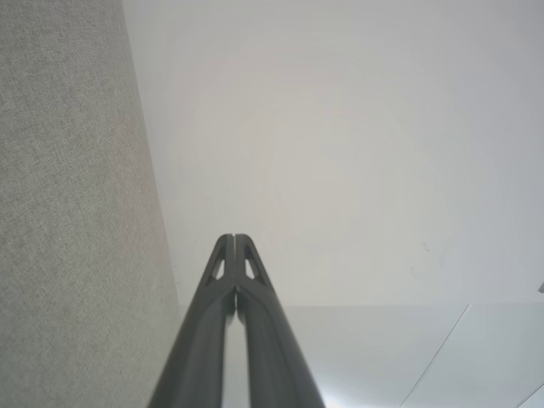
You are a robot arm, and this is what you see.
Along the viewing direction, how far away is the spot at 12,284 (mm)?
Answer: approximately 137 millimeters
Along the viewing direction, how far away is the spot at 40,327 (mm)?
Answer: approximately 156 millimeters
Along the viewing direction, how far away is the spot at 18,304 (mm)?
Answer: approximately 141 millimeters
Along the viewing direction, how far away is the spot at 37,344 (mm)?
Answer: approximately 154 millimeters
